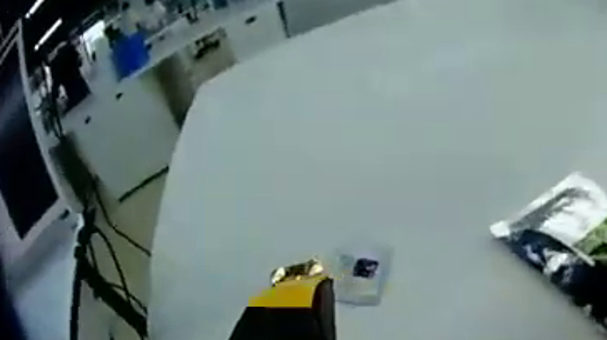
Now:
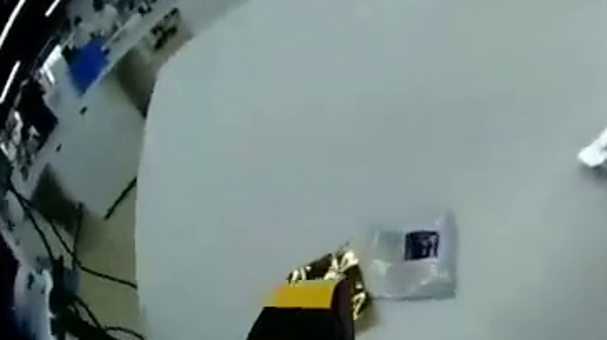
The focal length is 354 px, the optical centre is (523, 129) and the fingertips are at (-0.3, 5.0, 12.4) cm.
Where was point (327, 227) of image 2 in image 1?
[301, 238]
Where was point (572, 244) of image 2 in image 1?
[466, 291]
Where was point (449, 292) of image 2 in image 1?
[373, 303]
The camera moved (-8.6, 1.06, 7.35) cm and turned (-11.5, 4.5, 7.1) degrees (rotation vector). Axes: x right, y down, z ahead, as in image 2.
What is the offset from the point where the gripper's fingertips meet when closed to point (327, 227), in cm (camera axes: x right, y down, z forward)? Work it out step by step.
Match in image 1: (301, 238)
Lens distortion: too large to triangulate
Depth ≈ 22.7 cm
Right of the camera ≈ -14.6 cm
Down from the camera ≈ 7.3 cm
From the fingertips = (right, down, depth) − fingertips = (-14.6, 7.3, 22.7) − (-0.3, 5.0, 12.4) = (-14.3, 2.3, 10.3) cm
Would the fingertips close on that exact spot? no
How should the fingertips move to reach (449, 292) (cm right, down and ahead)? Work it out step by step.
Match in image 1: (373, 303)
Lens distortion: too large to triangulate
Depth ≈ 19.3 cm
Right of the camera ≈ -4.5 cm
Down from the camera ≈ 9.8 cm
From the fingertips = (right, down, depth) − fingertips = (-4.5, 9.8, 19.3) − (-0.3, 5.0, 12.4) = (-4.2, 4.8, 6.9) cm
Would the fingertips close on that exact spot? no
